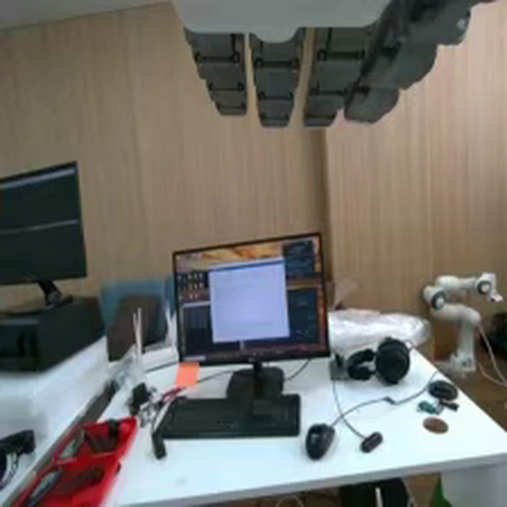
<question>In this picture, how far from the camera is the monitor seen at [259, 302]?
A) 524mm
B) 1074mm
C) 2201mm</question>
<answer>B</answer>
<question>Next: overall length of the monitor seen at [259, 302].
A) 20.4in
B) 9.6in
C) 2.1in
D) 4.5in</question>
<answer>A</answer>
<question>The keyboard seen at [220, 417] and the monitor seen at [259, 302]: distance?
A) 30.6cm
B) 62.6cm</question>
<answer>A</answer>
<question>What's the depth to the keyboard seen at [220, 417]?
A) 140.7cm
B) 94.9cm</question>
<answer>B</answer>
